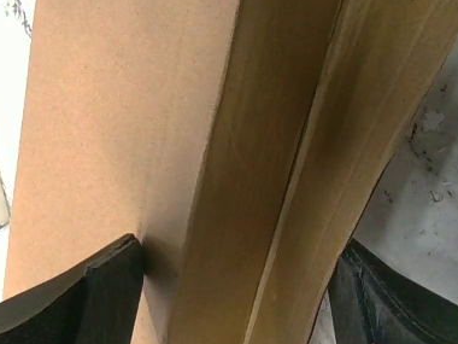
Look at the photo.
Do we move right or left to line up with the box at x=182, y=109? Left
Estimate the distance from the camera to the box at x=182, y=109. 127 millimetres
